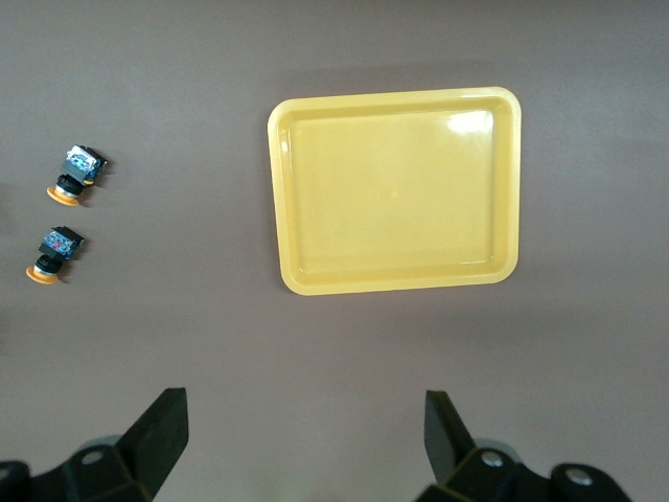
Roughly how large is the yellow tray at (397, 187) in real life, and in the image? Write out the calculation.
Actual size: about 33.4 cm
Edges: (274, 199), (520, 183)
Size in the image = sqrt((520 - 274)^2 + (199 - 183)^2) = 247 px
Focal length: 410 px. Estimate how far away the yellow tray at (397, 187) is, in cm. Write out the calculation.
Distance = focal length * actual size / size in the image = 410 * 33.4 / 247 = 55.4 cm
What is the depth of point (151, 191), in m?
0.57
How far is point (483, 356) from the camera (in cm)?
61.9
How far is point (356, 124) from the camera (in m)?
0.55
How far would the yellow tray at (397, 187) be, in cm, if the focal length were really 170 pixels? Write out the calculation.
Distance = focal length * actual size / size in the image = 170 * 33.4 / 247 = 23.0 cm
